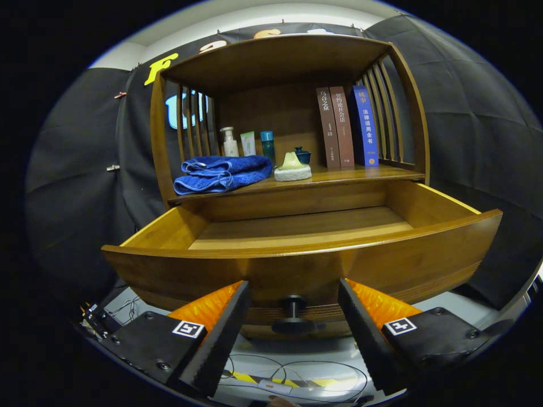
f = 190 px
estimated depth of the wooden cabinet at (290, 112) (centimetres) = 57.9
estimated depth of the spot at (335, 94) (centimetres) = 39.3
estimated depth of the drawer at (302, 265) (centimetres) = 12.4
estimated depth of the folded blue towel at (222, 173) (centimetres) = 34.0
